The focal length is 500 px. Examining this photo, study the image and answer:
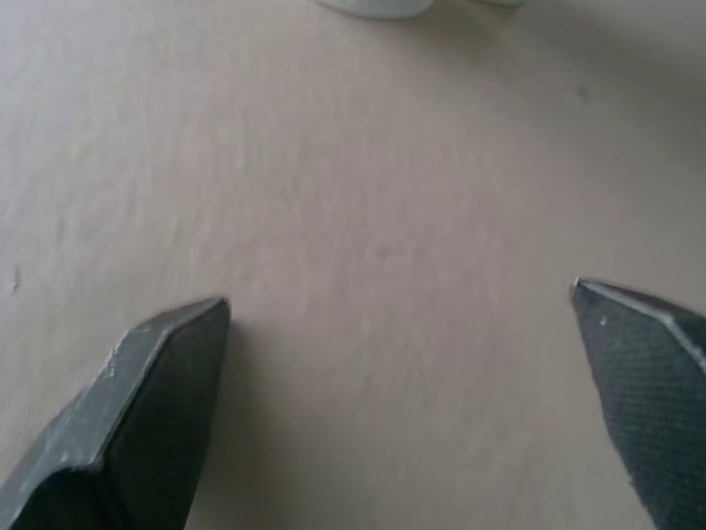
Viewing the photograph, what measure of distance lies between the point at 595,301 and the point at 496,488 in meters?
0.043

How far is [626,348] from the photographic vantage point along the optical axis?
8.2cm

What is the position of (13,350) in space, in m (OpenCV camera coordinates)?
(-0.062, 0.016, 0.088)

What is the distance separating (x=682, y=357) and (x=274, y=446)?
68 millimetres

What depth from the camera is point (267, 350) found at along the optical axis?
10.3cm

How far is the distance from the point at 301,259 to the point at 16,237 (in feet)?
0.197

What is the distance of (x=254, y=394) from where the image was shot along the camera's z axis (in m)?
0.096

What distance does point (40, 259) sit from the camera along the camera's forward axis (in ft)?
0.328

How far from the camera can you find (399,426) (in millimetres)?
101

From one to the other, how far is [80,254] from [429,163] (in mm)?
100

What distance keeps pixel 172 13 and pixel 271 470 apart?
0.145 meters

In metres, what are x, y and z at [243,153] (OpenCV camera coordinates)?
(-0.029, -0.030, 0.133)

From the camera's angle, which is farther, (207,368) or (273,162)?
(273,162)

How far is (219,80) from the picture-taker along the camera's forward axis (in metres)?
0.148

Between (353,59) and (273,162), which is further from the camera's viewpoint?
(353,59)

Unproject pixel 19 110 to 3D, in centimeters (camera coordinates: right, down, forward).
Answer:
(-8.2, -3.8, 12.1)

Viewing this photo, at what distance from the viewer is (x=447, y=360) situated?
0.114m

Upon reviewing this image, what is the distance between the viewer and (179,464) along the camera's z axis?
0.236 ft

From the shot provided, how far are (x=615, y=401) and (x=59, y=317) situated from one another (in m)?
0.104

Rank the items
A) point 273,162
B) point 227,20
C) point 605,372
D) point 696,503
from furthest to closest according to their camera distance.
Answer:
point 227,20, point 273,162, point 605,372, point 696,503

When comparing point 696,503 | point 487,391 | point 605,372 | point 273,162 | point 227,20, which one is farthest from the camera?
point 227,20

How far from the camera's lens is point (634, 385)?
7.9cm

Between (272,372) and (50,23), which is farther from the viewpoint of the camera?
(50,23)
